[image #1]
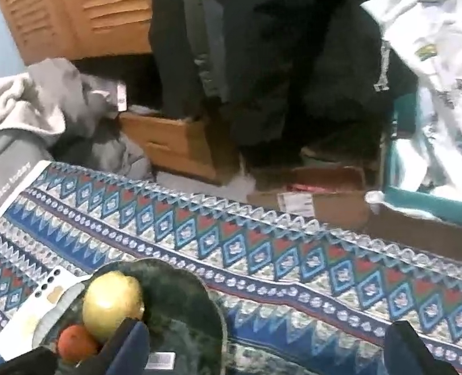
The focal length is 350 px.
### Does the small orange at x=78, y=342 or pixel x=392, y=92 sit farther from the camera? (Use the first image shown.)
Pixel x=392, y=92

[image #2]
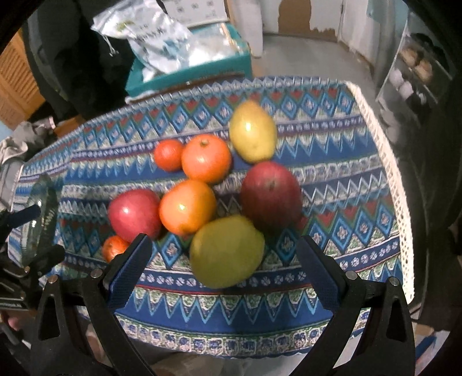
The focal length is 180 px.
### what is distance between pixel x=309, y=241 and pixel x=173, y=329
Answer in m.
0.180 m

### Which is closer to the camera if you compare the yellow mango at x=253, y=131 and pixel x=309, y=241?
Pixel x=309, y=241

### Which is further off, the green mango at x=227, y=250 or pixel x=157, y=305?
Pixel x=157, y=305

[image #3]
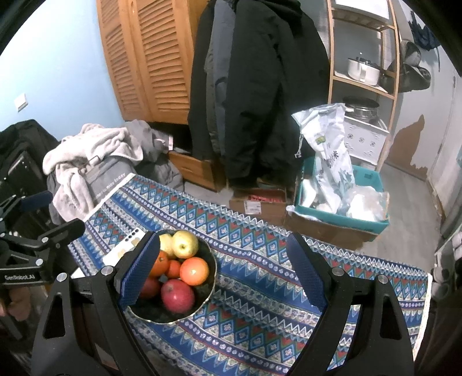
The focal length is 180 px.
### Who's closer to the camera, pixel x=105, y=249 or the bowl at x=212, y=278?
The bowl at x=212, y=278

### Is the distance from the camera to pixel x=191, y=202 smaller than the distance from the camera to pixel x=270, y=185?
Yes

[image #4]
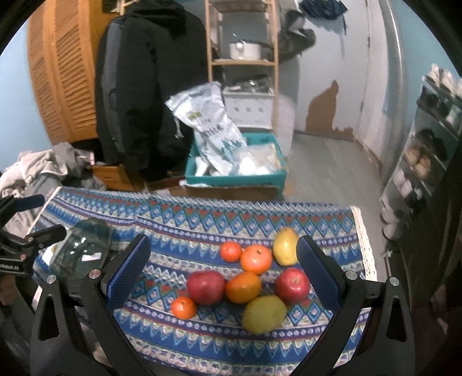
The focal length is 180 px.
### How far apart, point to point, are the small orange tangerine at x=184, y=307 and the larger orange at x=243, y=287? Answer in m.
0.110 m

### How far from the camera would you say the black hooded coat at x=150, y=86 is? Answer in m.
0.542 m

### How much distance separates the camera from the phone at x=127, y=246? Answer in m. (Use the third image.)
0.442 m

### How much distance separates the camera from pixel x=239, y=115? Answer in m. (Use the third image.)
0.508 m

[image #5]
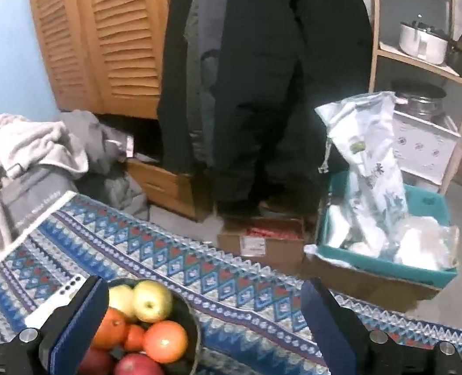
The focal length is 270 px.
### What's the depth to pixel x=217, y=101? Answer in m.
0.564 m

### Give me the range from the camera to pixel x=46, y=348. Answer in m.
0.057 m

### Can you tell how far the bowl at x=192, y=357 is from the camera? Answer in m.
0.306 m

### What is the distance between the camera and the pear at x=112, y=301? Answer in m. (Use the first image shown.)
0.346 m

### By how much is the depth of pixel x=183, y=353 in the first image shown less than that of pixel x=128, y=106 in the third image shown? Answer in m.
0.628 m

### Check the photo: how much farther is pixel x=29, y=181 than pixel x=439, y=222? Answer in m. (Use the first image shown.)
0.146 m

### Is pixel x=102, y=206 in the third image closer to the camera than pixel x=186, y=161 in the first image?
Yes

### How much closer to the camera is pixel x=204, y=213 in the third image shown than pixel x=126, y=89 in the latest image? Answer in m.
0.314 m

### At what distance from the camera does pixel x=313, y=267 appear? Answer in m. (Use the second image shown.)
0.084 m

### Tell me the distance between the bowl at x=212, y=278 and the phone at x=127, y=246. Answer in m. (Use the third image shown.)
0.280 m

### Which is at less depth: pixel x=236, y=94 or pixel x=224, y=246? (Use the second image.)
Pixel x=224, y=246

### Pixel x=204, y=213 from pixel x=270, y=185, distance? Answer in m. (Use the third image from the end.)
0.508 m

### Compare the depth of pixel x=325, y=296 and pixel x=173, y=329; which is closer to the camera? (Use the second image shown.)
Pixel x=325, y=296

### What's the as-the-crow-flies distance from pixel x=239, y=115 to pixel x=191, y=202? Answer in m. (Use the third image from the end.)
0.296 m

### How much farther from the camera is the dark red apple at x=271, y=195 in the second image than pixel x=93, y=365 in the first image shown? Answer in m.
0.085 m

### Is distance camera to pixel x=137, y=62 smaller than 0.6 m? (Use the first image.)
No

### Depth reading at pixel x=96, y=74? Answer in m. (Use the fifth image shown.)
0.830 m

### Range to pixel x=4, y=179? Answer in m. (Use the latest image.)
0.542 m

